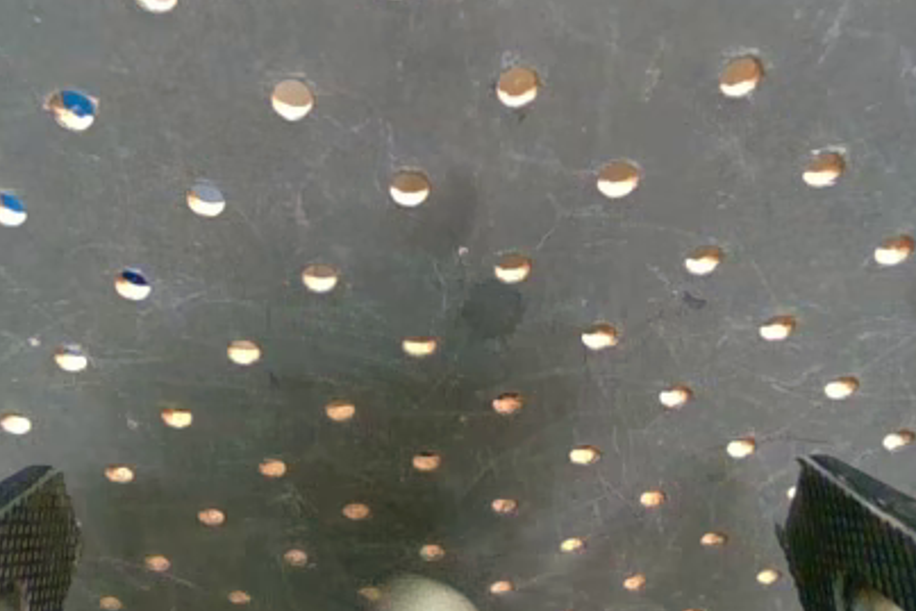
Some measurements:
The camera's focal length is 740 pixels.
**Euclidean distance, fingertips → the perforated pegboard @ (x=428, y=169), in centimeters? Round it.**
4 cm

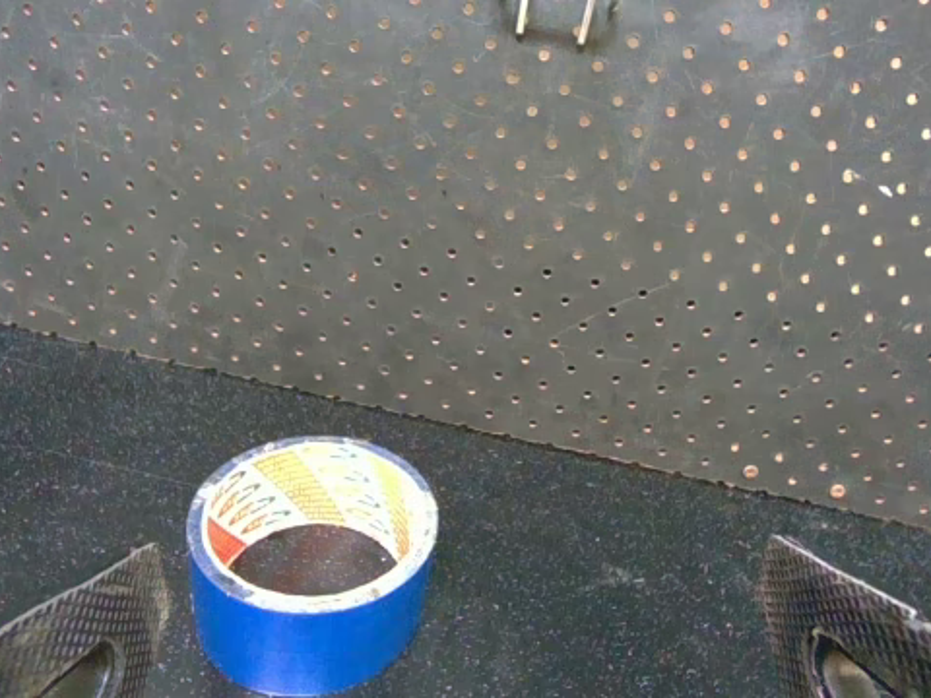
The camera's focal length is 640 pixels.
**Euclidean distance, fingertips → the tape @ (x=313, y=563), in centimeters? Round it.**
20 cm

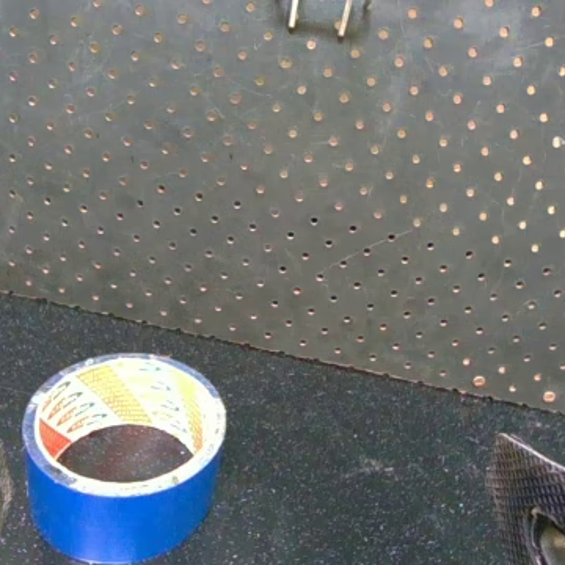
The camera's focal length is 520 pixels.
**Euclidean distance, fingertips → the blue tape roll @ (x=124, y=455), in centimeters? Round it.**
20 cm

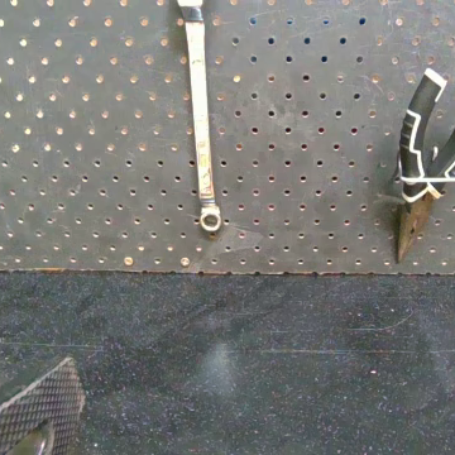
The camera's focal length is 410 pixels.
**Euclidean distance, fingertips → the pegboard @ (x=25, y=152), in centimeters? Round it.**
33 cm

